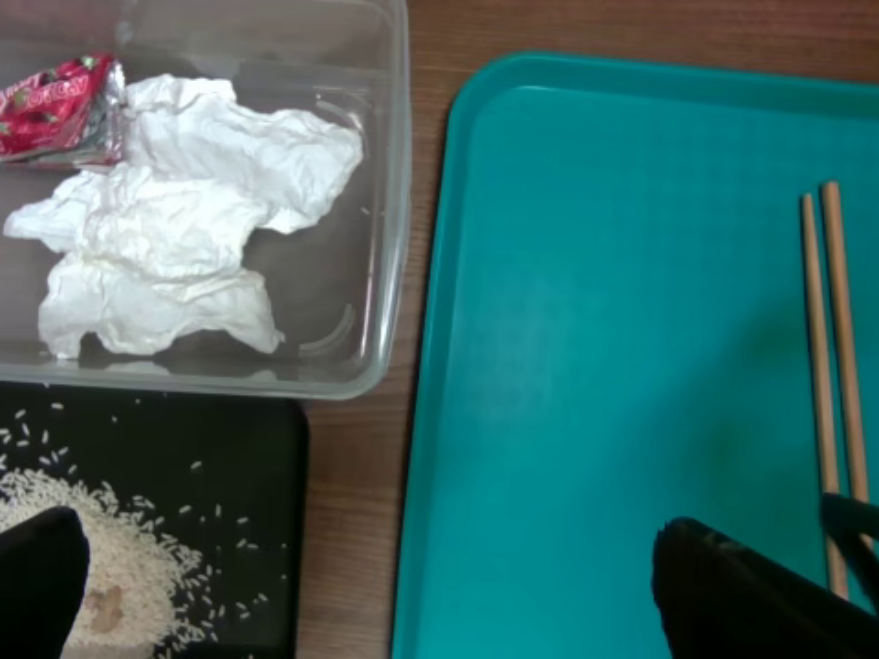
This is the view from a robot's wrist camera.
How far apart sideways are the gripper tips and the teal tray at (614, 394), and in what direction? [meters] Answer in JSON. Use signs: + is left.
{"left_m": -0.141}
How would the gripper need to translate, in its own coordinates, for its tips to touch the red wrapper at (44, 125)? [meters] Answer in JSON. Positive means left and down and forward.
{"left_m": 0.177, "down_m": -0.032, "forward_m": 0.263}
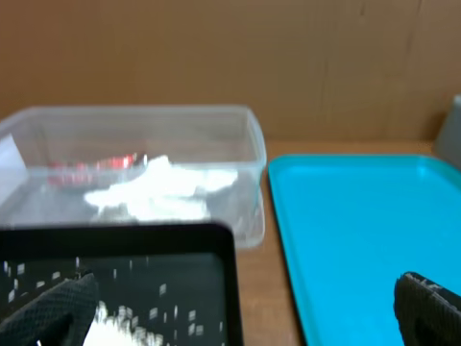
How far apart sideways are the gripper tips and the black tray at (138, 258), and in what direction? [meters] Answer in JSON. Positive means left.
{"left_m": 0.115}
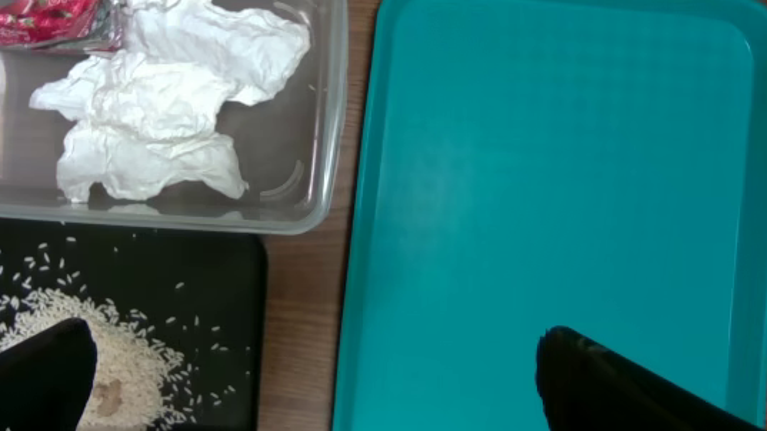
How far apart sideways are the gripper tips and the teal tray at (566, 200), and in what direction? [meters] Answer in JSON. Count left as positive.
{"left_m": -0.187}
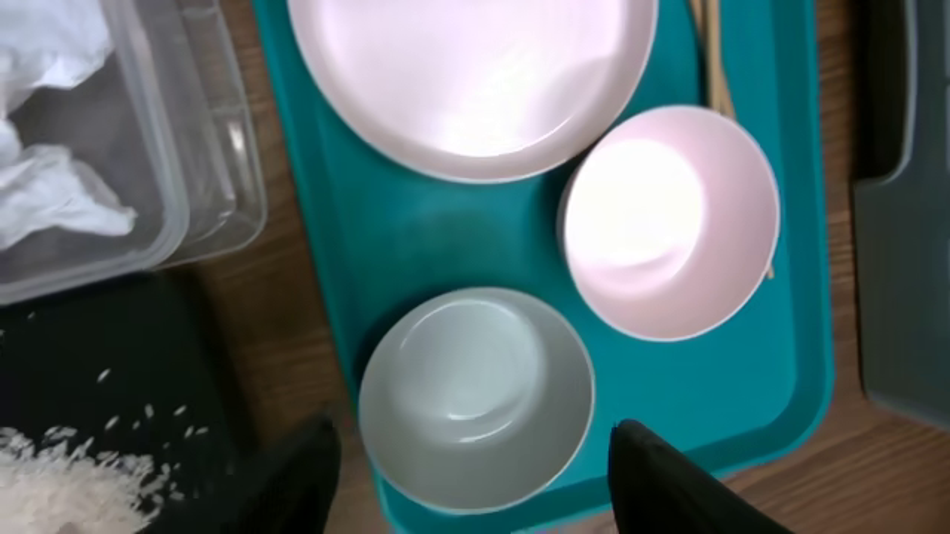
How far apart sideways are the gripper tips and the teal tray at (417, 236), and in what direction? [meters] Answer in JSON. Use signs: + is left.
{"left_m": 0.033}
